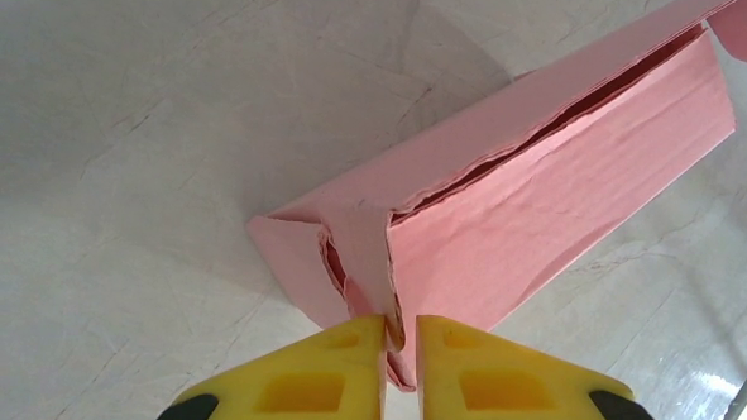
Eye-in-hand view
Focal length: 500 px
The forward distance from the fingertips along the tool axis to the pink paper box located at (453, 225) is 2.7 centimeters.
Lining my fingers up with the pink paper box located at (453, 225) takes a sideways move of 1.2 centimeters right.
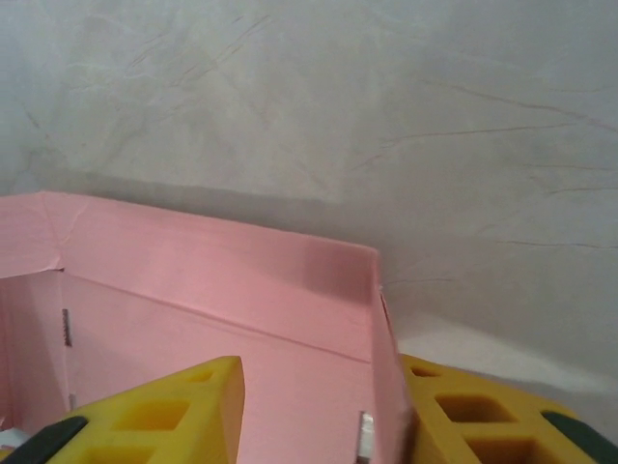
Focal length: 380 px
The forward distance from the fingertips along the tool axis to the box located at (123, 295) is 6.6 centimeters.
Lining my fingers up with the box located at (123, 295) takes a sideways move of 8.0 centimeters left.
